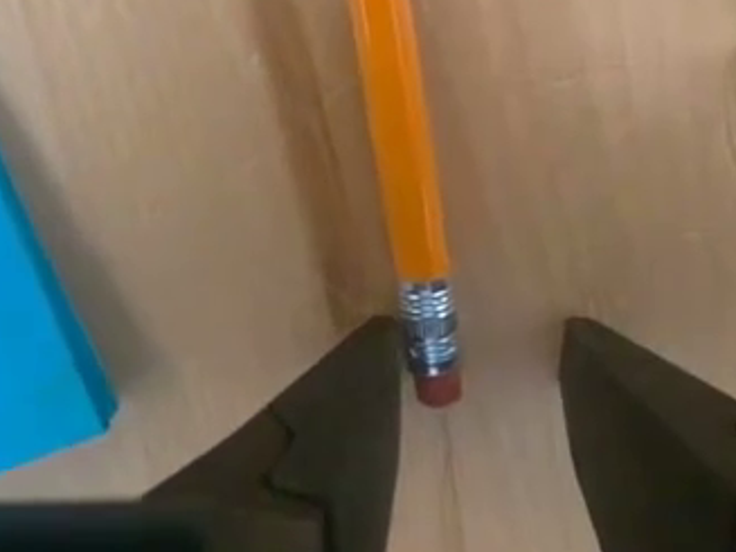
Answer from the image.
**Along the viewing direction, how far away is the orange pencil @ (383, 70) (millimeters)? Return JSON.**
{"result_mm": 78}

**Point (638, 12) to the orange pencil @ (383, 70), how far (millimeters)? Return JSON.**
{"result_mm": 31}

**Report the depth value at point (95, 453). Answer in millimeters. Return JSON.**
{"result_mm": 103}

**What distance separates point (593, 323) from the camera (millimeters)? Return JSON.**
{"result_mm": 95}

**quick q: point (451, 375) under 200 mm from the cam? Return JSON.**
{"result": true}

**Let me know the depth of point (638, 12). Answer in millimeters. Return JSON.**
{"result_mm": 80}

